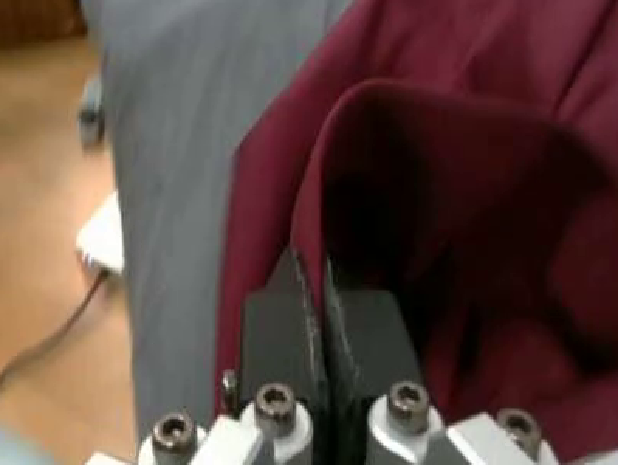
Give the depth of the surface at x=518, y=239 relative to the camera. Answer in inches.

6.2 inches.

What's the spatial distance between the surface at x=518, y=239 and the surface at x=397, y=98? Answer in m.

0.052 metres.

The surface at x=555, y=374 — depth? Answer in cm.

16.3 centimetres.

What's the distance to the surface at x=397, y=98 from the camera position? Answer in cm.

14.0 centimetres.

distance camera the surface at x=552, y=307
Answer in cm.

16.5 centimetres.

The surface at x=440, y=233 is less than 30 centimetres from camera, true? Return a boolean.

True

